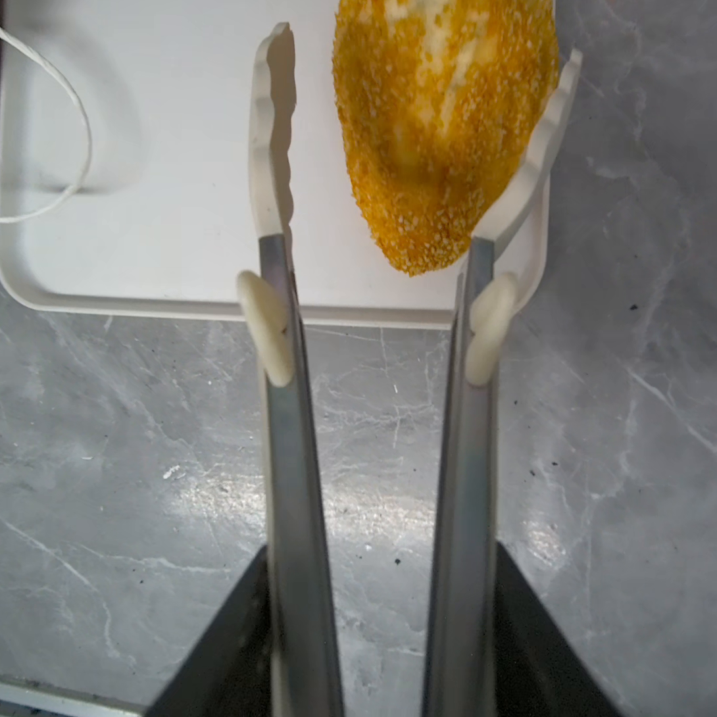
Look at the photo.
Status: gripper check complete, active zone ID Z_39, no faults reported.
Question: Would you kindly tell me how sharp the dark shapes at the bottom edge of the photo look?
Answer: Dark and out of focus

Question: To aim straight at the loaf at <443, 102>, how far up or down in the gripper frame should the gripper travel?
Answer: 7.8 centimetres up

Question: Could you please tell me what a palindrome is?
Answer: A palindrome is a word or phrase that reads the same forwards and backwards.

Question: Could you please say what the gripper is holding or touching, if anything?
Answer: Possibly touching the seeded, bread-like item

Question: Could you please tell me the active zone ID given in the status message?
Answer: The active zone ID is Z_39.

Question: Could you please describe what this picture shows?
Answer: A pair of tongs with pale tips is held open over a white tray on a grey marbled surface, with a golden-brown, seed-covered item that looks like bread between the tips.

